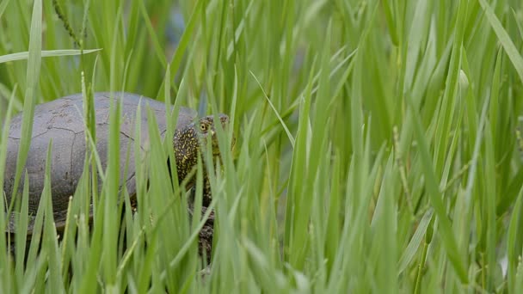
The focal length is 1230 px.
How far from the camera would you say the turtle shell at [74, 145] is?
84.8 centimeters.
